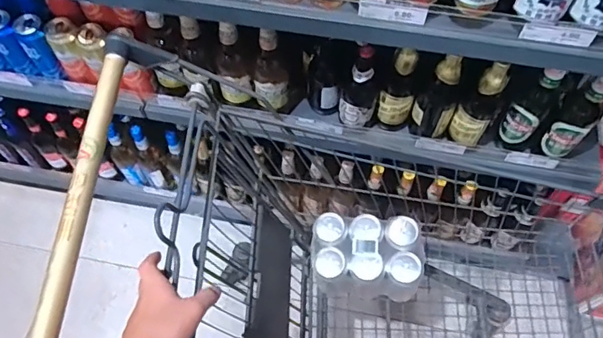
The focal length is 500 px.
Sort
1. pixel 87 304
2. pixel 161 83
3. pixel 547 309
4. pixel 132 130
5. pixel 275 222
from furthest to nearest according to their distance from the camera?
pixel 87 304 > pixel 132 130 > pixel 161 83 > pixel 547 309 > pixel 275 222

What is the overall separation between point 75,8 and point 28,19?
4.09 inches

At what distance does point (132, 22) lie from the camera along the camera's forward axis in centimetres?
105.9

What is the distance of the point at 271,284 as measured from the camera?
80.1 cm

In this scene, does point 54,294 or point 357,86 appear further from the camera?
point 357,86

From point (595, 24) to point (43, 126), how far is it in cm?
131.8

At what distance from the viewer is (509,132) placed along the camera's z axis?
1042mm

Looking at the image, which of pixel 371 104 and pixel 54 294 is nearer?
pixel 54 294

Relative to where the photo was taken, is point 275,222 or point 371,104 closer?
point 275,222

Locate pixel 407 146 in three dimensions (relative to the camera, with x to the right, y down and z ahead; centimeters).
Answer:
(23.3, -4.9, 109.8)

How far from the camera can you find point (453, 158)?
1.088 meters

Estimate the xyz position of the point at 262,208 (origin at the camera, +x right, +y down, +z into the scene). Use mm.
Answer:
(-65, 65, 820)

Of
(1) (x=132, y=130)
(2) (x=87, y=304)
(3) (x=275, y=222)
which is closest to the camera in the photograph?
(3) (x=275, y=222)

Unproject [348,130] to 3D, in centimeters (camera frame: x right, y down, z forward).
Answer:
(10.1, -8.4, 108.6)

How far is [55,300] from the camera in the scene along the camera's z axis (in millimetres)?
494

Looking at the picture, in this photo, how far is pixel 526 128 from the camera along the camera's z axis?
998 mm

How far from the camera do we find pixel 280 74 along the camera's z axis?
1.018m

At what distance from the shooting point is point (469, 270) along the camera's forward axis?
1.065 meters

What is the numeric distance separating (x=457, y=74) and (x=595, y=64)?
21.8cm

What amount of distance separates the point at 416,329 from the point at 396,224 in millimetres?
251

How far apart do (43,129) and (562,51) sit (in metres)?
1.279

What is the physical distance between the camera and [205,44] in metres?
0.983

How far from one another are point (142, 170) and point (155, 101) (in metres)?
0.310
